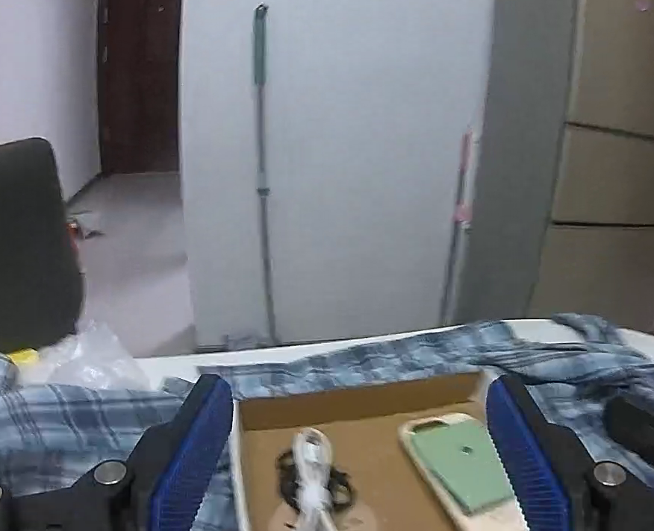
Prompt: what is distance of the point at x=331, y=89 to the camera
Measure in m.
Response: 1.30

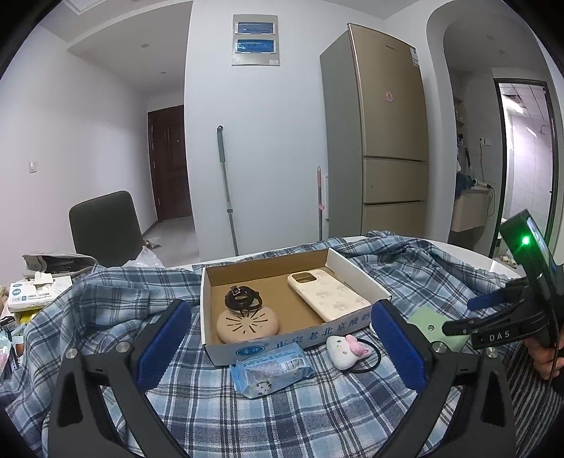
Prompt: what is distance of the point at x=425, y=92 to the camera
Measure in m.
Response: 1.08

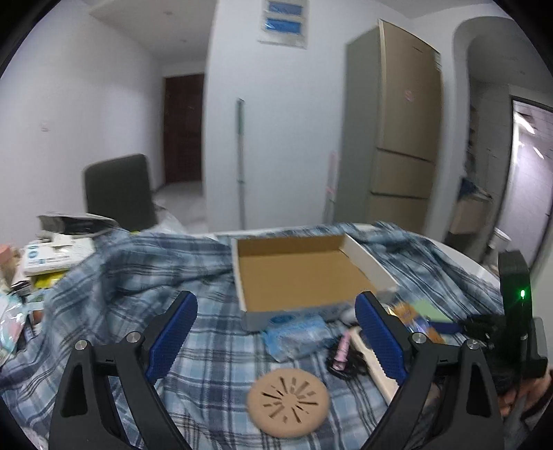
Prompt: what is distance of the point at x=183, y=174 to the camera
Measure in m.
Response: 3.69

